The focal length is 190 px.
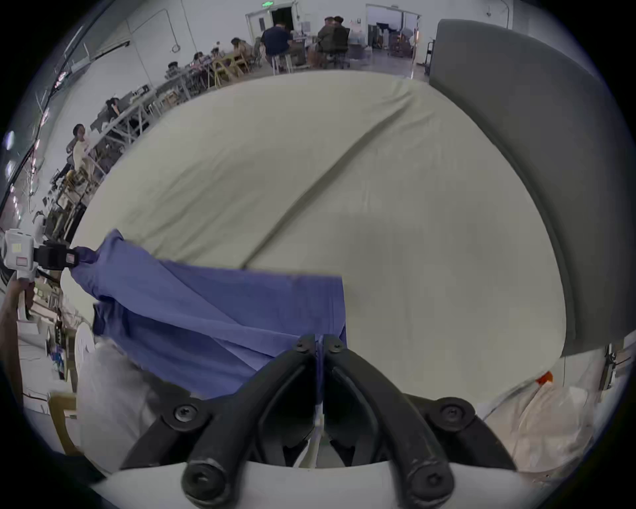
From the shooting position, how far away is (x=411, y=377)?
186 mm

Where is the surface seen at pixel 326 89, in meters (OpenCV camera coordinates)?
(0.032, -0.659, 0.565)

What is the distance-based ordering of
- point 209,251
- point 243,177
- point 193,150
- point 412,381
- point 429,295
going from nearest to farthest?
point 412,381 → point 429,295 → point 209,251 → point 243,177 → point 193,150

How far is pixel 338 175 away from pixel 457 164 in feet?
0.983

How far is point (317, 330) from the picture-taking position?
0.732 ft

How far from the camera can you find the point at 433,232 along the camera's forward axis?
0.862 feet

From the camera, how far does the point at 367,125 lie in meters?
0.404

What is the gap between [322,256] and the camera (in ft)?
0.857

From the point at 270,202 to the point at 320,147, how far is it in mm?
177

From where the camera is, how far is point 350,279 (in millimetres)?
246

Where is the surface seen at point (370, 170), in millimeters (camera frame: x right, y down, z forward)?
(100, -159, 326)

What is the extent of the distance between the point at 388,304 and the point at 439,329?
0.274ft

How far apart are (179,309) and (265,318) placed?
0.149 metres

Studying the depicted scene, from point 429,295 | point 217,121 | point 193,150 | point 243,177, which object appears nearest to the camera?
point 429,295

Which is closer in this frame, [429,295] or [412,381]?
[412,381]

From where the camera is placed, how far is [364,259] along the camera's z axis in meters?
0.255

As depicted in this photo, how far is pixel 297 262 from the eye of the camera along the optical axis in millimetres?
260

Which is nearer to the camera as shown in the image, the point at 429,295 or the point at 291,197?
the point at 429,295

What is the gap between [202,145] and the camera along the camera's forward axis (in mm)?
441

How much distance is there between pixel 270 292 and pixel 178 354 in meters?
0.189

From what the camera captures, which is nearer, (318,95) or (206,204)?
(206,204)

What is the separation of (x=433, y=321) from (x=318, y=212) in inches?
9.18

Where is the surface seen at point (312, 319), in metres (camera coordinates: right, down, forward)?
(-0.007, 0.082, 0.229)
